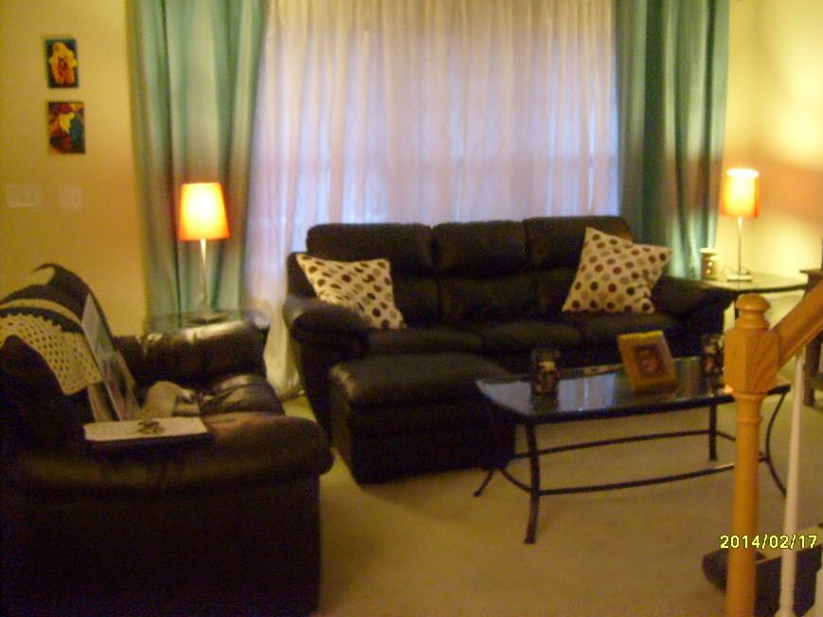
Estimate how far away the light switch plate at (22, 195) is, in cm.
510.5
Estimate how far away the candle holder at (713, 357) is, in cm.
427.8
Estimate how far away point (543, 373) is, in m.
3.905
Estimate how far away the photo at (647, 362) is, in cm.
406.5
